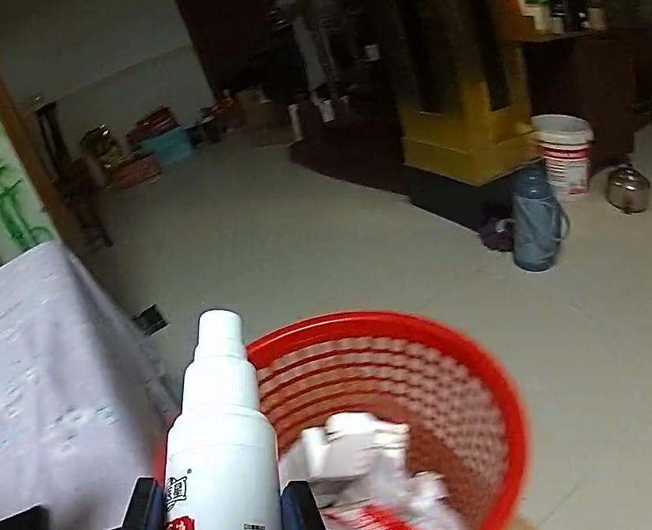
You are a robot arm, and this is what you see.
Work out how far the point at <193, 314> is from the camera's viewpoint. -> 188.3 centimetres
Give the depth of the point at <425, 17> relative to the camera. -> 166.5 centimetres
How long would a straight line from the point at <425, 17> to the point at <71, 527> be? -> 189.1 centimetres
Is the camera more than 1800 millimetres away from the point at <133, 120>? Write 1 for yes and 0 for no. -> 1
